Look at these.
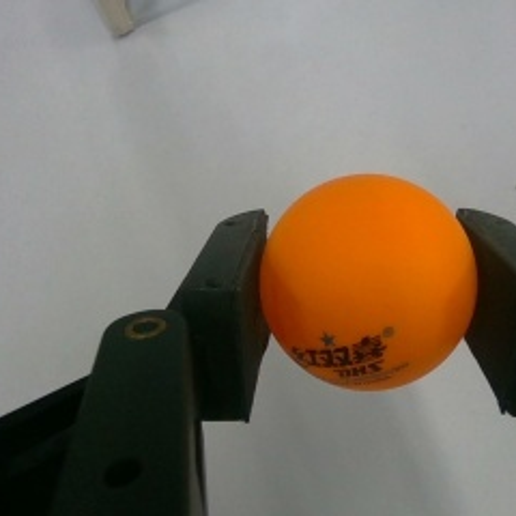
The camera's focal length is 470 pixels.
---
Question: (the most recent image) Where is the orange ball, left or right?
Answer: right

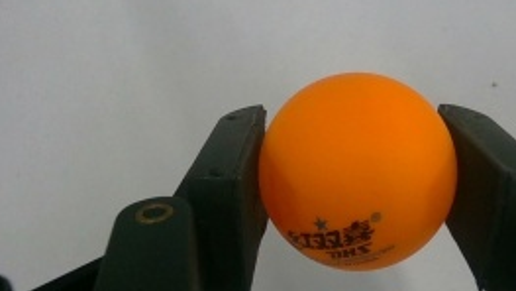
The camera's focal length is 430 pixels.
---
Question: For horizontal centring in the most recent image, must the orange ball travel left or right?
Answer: left

